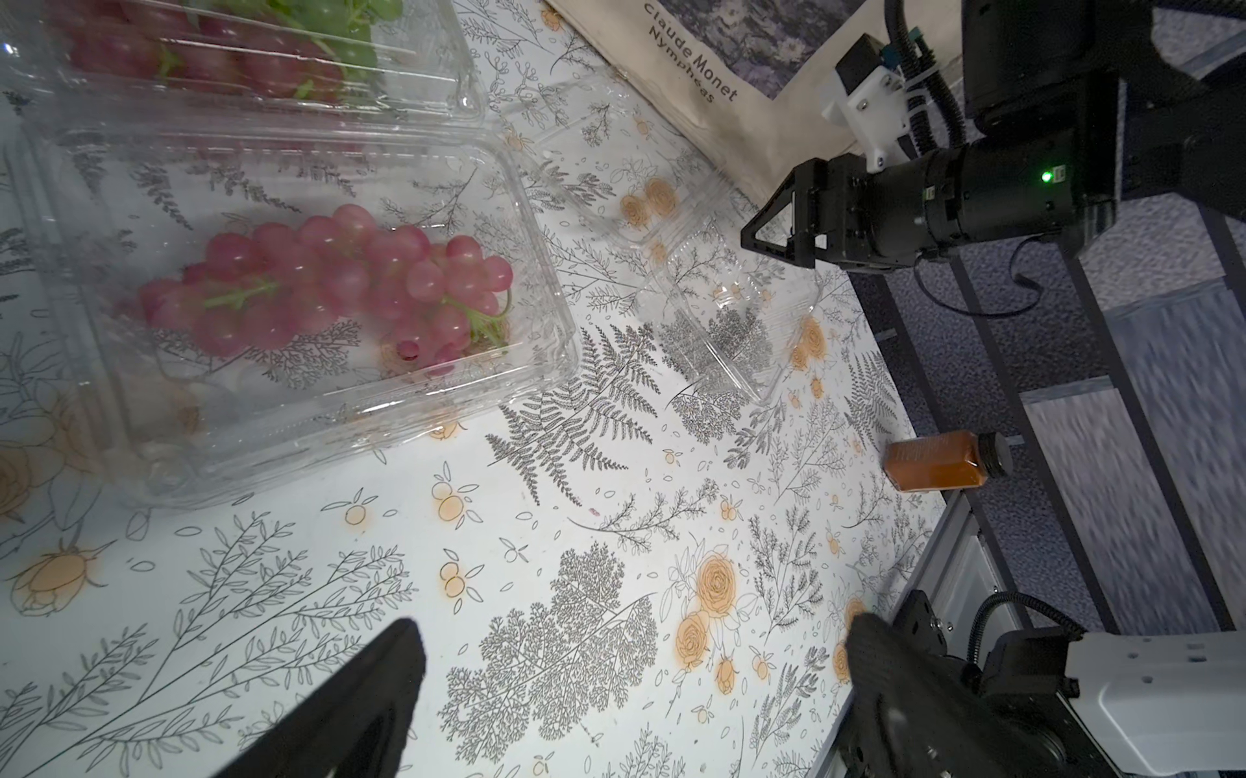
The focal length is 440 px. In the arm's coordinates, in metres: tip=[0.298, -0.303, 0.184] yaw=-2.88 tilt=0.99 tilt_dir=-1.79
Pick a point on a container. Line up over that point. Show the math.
Container: pixel (201, 428)
Where the gripper would land: (444, 595)
Error right in the image ≈ -0.108 m
Error up in the image ≈ 0.064 m
Image right, in the arm's axes = (cos(yaw), sin(yaw)) = (cos(-2.88), sin(-2.88)) = (-0.966, -0.259)
Image up, in the arm's axes = (-sin(yaw), cos(yaw)) = (0.259, -0.966)
Move = error right · image right + error up · image up = -0.108 · (-0.966, -0.259) + 0.064 · (0.259, -0.966) = (0.121, -0.034) m
Goal = tip + move = (0.298, -0.303) + (0.121, -0.034) = (0.419, -0.337) m
Length of the move = √(0.121² + (-0.034)²) = 0.126 m
Lined up already (within 0.02 m)? 0.126 ≥ 0.02, so no
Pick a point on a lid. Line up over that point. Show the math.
Lid: pixel (607, 155)
Where the gripper would land: (444, 595)
Error right in the image ≈ 0.083 m
Error up in the image ≈ 0.312 m
Image right, in the arm's axes = (cos(yaw), sin(yaw)) = (cos(-2.88), sin(-2.88)) = (-0.966, -0.259)
Image up, in the arm's axes = (-sin(yaw), cos(yaw)) = (0.259, -0.966)
Move = error right · image right + error up · image up = 0.083 · (-0.966, -0.259) + 0.312 · (0.259, -0.966) = (0.001, -0.323) m
Goal = tip + move = (0.298, -0.303) + (0.001, -0.323) = (0.299, -0.626) m
Length of the move = √(0.001² + (-0.323)²) = 0.323 m
Lined up already (within 0.02 m)? 0.323 ≥ 0.02, so no
